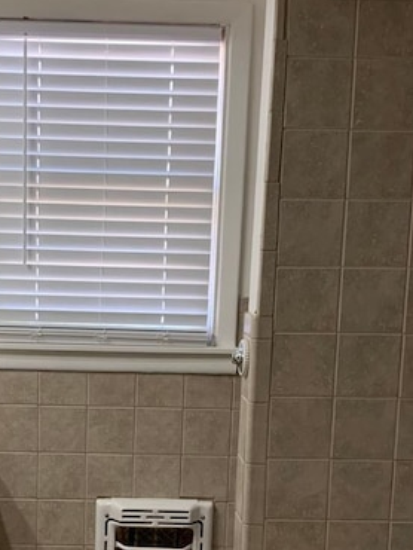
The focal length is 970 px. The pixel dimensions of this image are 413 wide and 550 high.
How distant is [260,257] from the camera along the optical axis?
7.91ft

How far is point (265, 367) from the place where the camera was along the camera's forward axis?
241cm

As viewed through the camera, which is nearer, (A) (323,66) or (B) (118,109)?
(A) (323,66)

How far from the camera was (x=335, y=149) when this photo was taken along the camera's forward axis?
7.89 ft

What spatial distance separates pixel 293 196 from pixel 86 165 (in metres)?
0.92

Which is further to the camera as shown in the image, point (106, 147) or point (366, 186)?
point (106, 147)

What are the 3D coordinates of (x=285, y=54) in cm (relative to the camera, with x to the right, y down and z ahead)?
(18, -51, 238)

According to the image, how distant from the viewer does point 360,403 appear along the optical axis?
8.00 feet

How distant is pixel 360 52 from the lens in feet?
7.87

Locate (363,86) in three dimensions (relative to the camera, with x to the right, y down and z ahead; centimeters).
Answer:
(37, -43, 240)

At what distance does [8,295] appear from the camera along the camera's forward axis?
309 centimetres

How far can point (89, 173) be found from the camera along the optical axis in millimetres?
3088

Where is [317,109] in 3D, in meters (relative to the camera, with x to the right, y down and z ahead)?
(0.26, -0.38, 2.40)

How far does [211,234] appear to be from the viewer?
10.3 ft

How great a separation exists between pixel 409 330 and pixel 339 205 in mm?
354

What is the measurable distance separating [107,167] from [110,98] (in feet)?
0.67

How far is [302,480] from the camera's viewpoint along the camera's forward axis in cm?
243

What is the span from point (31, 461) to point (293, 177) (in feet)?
4.38

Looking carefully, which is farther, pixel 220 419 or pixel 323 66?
pixel 220 419

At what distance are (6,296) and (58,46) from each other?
78 cm

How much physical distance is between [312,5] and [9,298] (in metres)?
1.32
